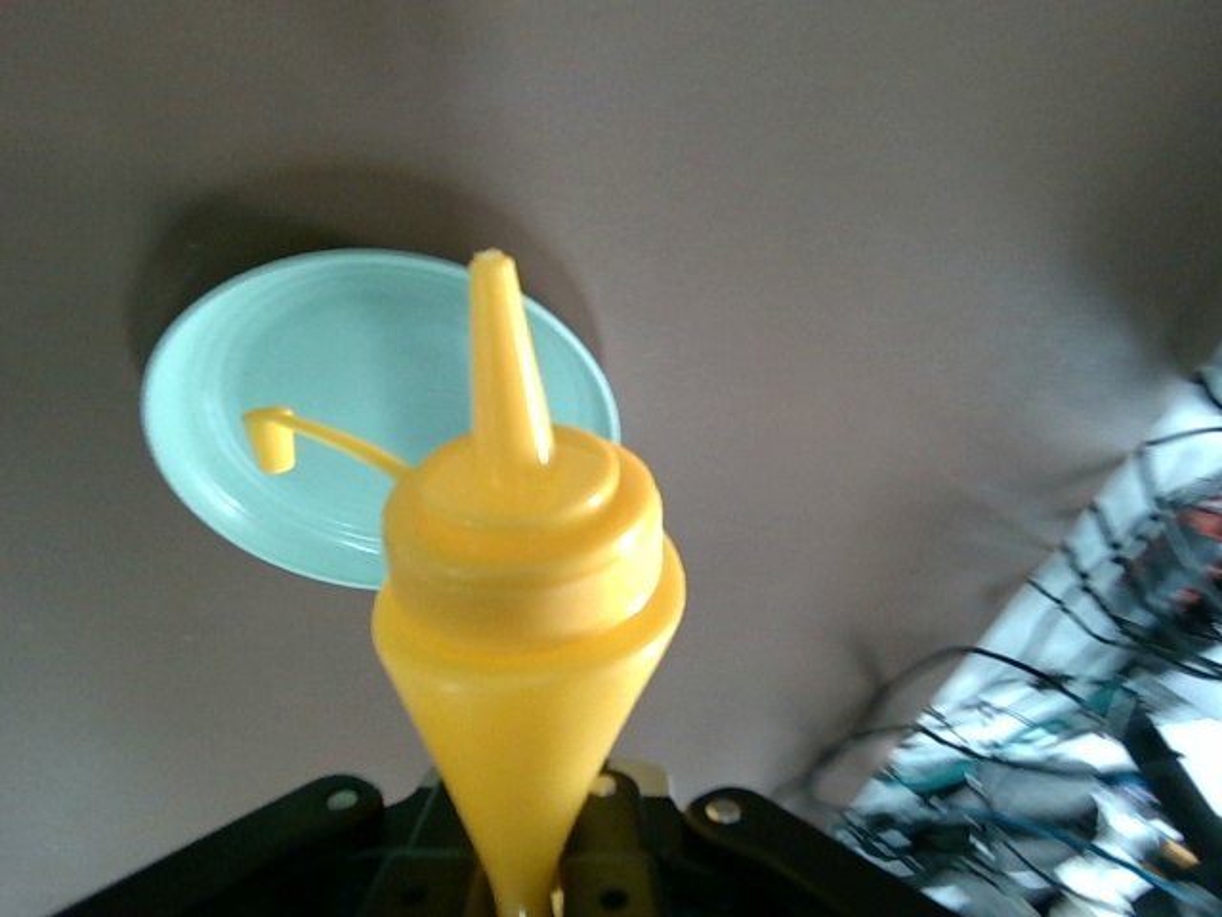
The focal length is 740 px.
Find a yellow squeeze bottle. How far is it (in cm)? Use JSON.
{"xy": [526, 631], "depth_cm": 9.0}
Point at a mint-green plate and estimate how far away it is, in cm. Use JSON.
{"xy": [323, 363], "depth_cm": 31.5}
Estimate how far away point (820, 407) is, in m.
0.38
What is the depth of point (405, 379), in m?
0.33
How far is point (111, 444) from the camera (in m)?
0.34
